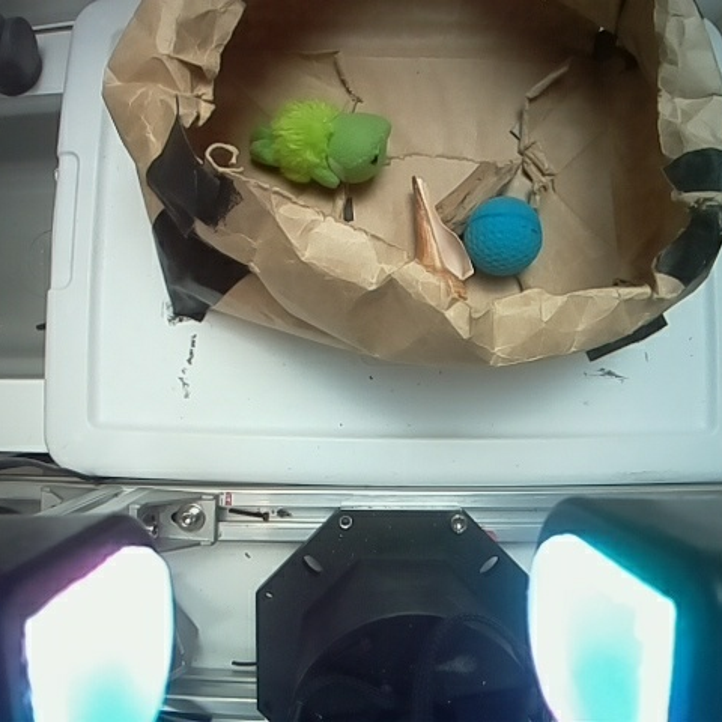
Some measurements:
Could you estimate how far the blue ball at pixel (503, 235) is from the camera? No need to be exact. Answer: Estimated at 25 centimetres.
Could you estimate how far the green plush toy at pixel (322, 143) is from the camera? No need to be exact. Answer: Estimated at 25 centimetres.
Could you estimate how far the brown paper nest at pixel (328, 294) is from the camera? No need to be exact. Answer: Estimated at 18 centimetres.
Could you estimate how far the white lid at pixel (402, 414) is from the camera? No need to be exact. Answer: Estimated at 28 centimetres.
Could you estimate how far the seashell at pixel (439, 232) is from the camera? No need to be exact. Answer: Estimated at 27 centimetres.
